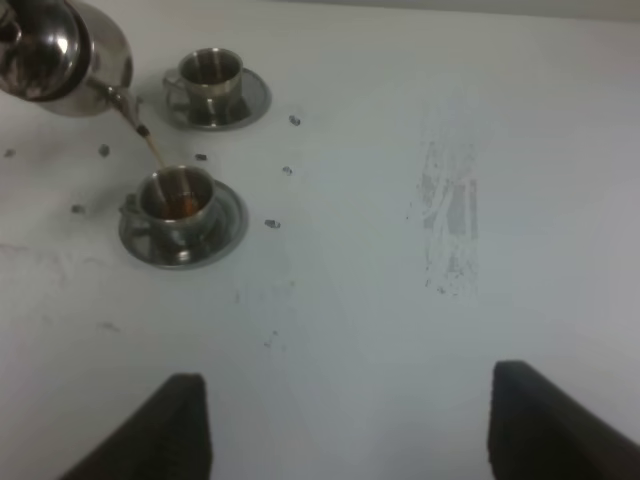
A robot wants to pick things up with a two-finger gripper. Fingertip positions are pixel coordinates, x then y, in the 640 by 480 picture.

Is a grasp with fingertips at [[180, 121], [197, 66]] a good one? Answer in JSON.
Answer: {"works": true}

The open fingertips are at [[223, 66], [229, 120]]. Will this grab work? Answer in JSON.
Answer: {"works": true}

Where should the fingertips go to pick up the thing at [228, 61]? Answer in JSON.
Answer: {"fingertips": [[162, 94], [257, 93]]}

